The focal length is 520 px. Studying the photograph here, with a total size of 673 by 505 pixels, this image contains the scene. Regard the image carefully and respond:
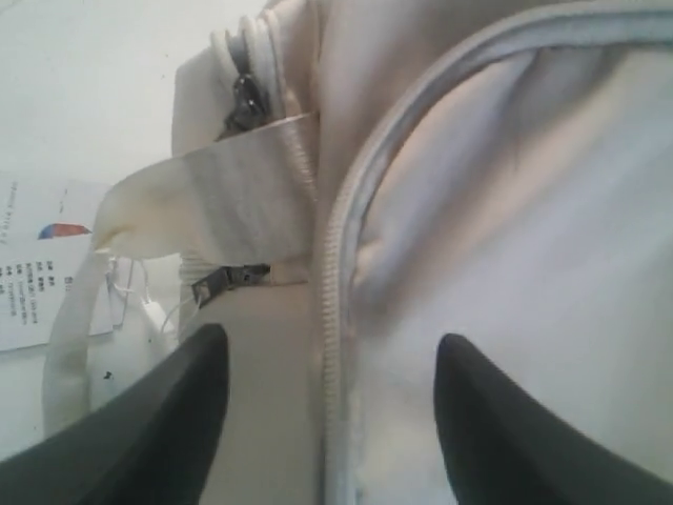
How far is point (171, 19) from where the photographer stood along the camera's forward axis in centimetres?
29.1

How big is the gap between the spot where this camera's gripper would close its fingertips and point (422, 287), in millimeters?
30

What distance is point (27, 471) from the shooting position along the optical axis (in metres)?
0.062

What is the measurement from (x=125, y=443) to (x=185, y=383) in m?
0.019

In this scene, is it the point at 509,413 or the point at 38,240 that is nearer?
the point at 509,413

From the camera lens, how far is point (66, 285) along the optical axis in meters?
0.256

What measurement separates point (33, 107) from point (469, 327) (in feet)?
0.813

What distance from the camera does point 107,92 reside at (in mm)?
277

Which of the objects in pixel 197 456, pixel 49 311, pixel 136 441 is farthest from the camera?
pixel 49 311

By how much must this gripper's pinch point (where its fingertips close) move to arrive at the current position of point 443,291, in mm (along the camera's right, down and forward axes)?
(28, -16, 10)

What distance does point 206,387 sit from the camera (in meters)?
0.100

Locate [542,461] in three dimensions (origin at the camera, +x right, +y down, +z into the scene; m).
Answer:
(0.028, 0.031, 0.071)

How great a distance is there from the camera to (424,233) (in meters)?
0.129

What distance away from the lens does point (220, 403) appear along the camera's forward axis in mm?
112

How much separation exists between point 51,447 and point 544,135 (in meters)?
0.118

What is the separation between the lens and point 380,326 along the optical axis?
12.8 centimetres

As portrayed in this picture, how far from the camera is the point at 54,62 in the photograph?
27.4cm

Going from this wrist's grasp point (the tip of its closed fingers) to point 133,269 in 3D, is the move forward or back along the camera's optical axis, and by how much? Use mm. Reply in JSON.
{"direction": "forward", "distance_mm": 145}

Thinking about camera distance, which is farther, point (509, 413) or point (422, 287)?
point (422, 287)

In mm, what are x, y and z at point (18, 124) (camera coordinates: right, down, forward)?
(-160, -53, 265)

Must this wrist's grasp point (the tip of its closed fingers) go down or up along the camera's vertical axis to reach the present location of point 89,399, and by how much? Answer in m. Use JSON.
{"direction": "down", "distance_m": 0.051}

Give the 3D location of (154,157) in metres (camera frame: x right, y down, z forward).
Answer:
(-0.096, -0.038, 0.275)

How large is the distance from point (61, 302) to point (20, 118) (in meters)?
0.096

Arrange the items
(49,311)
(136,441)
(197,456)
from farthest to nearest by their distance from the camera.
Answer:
(49,311) → (197,456) → (136,441)

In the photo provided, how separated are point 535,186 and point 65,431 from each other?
109 millimetres

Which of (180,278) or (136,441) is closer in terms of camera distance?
(136,441)
